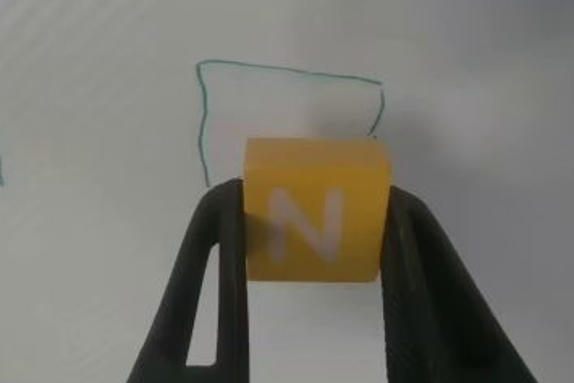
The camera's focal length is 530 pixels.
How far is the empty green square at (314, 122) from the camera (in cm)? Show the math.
Physical size ≈ 4.8 cm
Edge pixels: (202, 122), (375, 122)
Apparent size = 375 − 202 = 173 px
Distance = focal length × physical size ÷ apparent size = 530 × 4.8 ÷ 173 = 14.7 cm
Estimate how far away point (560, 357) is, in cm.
19.1
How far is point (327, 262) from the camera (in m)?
0.12
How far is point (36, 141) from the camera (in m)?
0.15
